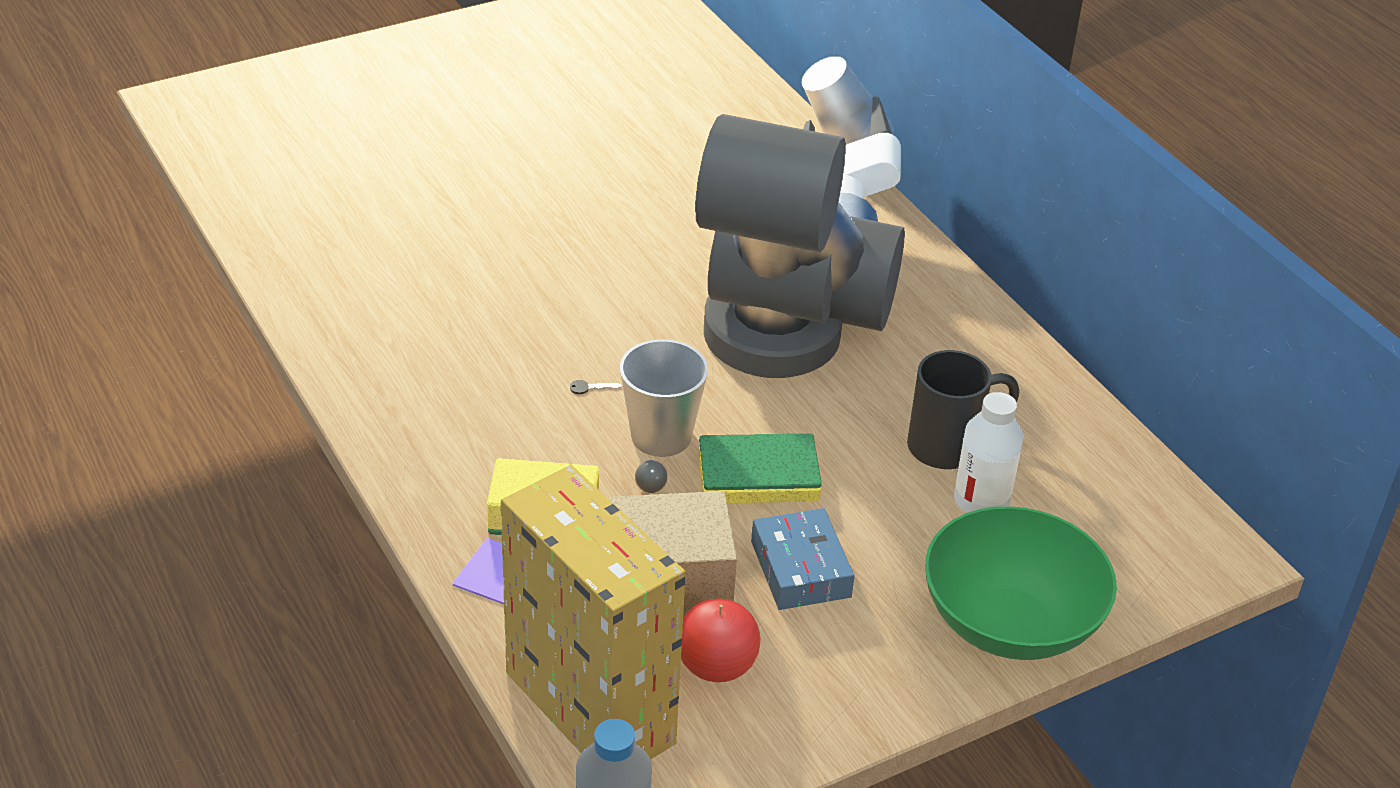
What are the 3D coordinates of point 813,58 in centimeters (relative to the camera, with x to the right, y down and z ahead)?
(14.0, -41.3, 244.8)

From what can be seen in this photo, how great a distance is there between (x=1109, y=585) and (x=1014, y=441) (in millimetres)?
161

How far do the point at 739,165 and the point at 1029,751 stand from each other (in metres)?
0.961

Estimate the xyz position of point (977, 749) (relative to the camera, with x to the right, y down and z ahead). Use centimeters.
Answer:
(33.5, 43.0, 240.7)

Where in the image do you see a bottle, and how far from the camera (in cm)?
[989,455], 179.7 cm

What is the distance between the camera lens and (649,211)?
2.186 meters

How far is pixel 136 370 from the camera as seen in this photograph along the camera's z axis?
286.2 cm

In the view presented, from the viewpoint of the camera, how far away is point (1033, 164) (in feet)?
6.892

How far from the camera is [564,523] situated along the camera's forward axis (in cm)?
152.9

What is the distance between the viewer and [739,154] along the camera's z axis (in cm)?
178.9

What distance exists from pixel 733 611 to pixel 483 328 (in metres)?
0.505

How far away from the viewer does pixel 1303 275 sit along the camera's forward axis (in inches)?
70.44

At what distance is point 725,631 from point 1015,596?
0.943ft

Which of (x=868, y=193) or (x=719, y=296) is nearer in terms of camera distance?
(x=719, y=296)

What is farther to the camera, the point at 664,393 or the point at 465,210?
the point at 465,210

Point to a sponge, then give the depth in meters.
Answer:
[760,467], 1.851 meters

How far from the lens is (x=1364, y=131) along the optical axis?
3468 mm

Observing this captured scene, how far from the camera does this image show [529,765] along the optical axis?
161.1 centimetres

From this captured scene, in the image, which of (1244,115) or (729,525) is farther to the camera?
(1244,115)
